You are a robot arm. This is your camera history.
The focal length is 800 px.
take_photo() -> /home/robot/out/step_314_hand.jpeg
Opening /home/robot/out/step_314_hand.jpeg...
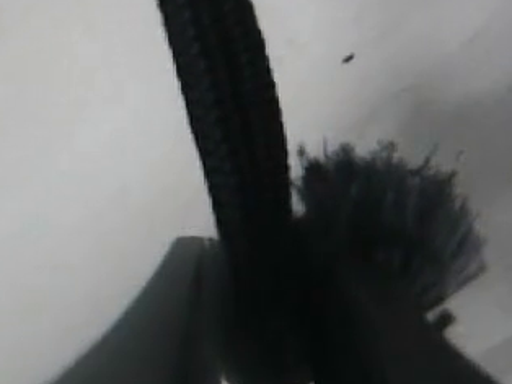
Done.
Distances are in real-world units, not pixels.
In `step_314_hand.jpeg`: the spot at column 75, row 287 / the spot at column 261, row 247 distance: 121 millimeters
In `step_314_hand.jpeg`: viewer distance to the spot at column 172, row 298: 96 millimeters
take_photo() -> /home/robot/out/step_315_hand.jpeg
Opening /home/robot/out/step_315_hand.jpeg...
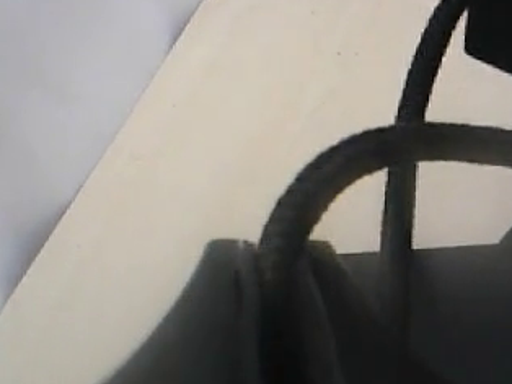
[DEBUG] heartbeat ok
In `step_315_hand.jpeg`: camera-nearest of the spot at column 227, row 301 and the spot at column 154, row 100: the spot at column 227, row 301
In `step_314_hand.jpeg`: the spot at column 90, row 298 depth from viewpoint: 225 millimeters
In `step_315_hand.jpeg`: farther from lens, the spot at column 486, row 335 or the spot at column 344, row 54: the spot at column 344, row 54
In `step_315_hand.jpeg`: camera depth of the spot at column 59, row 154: 563 millimeters
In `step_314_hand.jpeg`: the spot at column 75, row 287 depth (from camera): 226 millimeters
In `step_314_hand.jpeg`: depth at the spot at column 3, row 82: 218 millimeters
